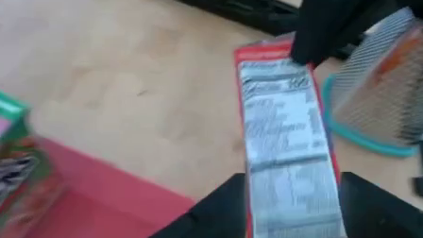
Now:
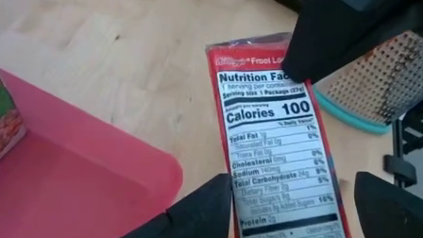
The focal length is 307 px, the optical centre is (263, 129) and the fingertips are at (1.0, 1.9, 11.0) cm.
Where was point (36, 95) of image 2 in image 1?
[71, 155]
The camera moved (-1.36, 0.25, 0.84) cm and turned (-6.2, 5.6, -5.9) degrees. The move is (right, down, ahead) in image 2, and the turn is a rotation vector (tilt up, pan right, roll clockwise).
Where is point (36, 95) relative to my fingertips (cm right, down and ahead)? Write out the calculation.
In image 1: (71, 155)
Lens distortion: small
Without the rotation = (71, 155) rotated by (6.2, -5.6, 5.9) degrees = (26, 100)
Shift in x = 26 − 36 = -10 px
Pixels from centre = 26 − 263 = -237 px
Depth = (focal length × move right − pixels from centre × move ahead) / shift = (307 × (-1.36) − (-237) × 0.84) / (-10) = (-417.52 − (-199.08)) / (-10) = -218.44 / (-10) = 21.8 cm
Right of the camera ≈ -16.3 cm
Down from the camera ≈ -2.4 cm
Offset = (right, down, depth) − fingertips = (-16.3, -2.4, 21.8) − (1.0, 1.9, 11.0) = (-17.3, -4.3, 10.8) cm
Between the fingers? no
